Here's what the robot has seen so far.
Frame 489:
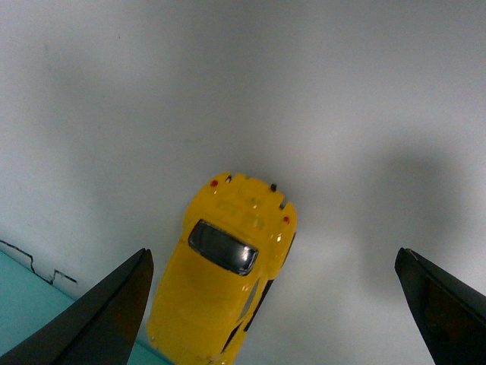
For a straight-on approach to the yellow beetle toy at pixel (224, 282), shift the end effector 0.015 m left and 0.012 m down.
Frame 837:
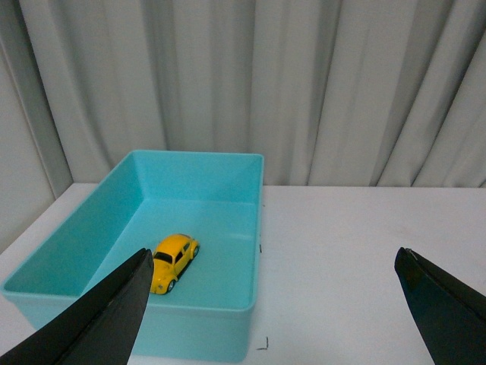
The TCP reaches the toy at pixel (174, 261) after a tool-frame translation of 0.095 m left, 0.203 m down and 0.208 m forward.
